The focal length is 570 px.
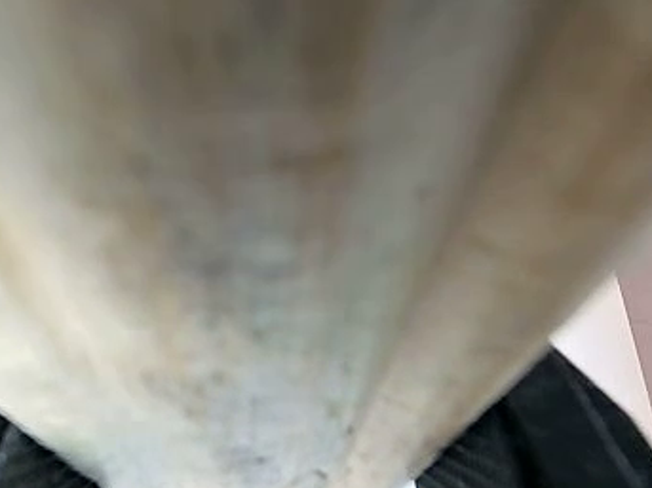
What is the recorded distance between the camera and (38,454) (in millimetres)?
61

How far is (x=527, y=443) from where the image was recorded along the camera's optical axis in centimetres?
6.2

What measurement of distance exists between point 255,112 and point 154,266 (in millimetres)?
17

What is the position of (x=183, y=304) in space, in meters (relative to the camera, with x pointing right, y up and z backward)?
(-0.013, -0.006, -0.051)

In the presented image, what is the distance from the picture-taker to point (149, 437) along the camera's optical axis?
6.3 cm

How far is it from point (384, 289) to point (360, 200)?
0.011m

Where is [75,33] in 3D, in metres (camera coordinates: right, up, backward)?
(-0.016, 0.014, -0.035)

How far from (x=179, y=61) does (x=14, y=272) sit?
0.085 feet

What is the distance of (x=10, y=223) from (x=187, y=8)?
0.079 ft

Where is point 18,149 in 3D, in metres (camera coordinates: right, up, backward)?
(-0.023, 0.007, -0.040)

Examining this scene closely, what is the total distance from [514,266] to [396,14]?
27 mm

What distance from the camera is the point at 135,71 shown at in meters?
0.037

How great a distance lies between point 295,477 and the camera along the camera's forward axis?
0.070 meters

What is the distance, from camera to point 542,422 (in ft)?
0.208

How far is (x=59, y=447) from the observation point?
64 mm

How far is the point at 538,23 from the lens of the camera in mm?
42

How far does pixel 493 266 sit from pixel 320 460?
1.22 inches

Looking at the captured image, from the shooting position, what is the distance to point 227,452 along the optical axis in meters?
0.065
